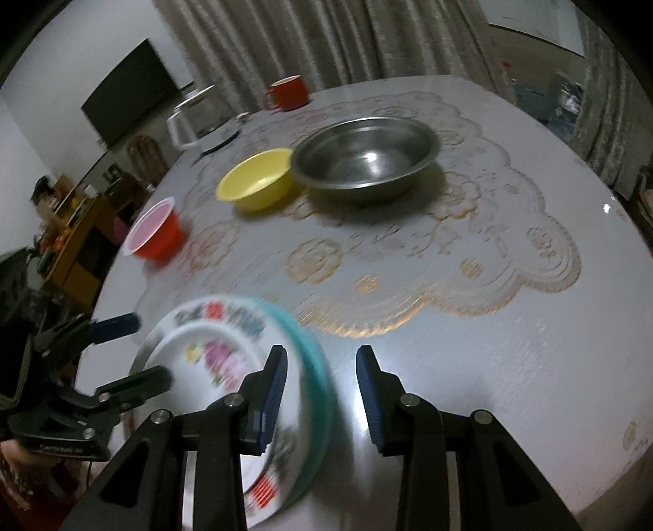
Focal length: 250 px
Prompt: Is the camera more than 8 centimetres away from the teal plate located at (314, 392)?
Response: Yep.

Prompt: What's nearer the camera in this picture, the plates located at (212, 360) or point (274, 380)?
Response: Point (274, 380) is in front.

